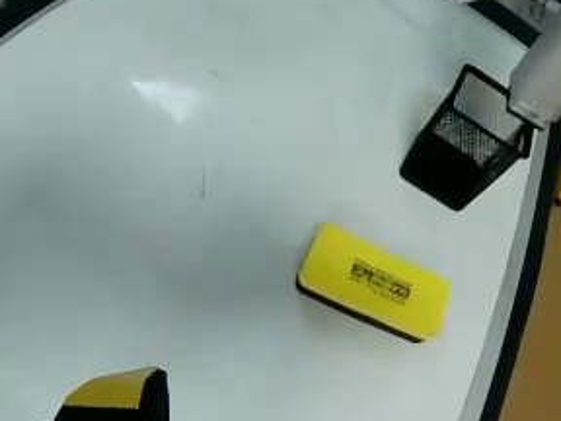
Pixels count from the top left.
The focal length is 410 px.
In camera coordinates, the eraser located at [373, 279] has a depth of 28 cm.
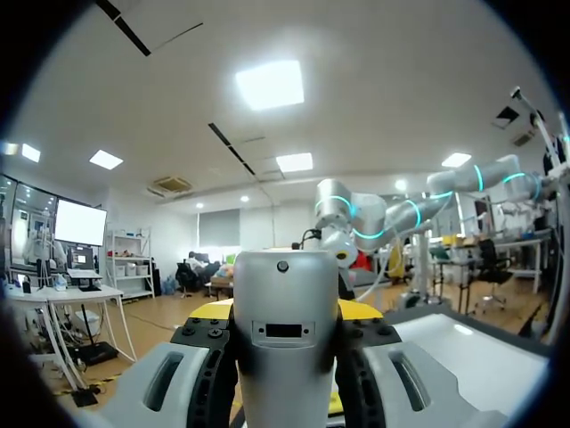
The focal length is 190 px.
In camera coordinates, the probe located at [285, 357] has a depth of 7 cm.
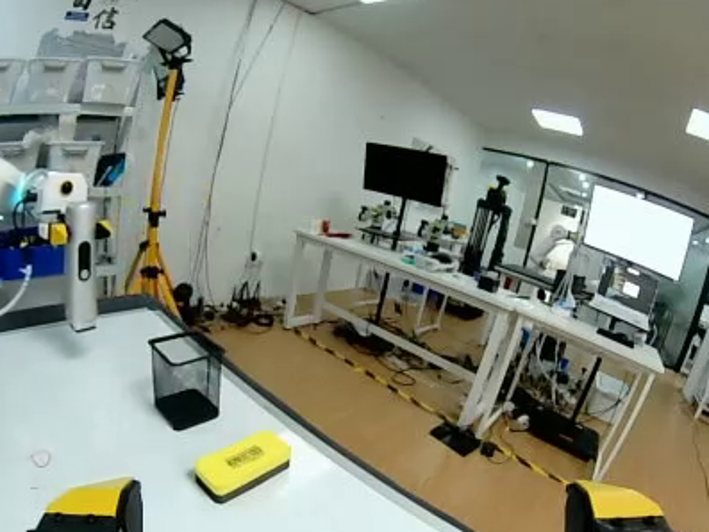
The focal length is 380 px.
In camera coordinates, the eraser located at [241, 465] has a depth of 34 cm.
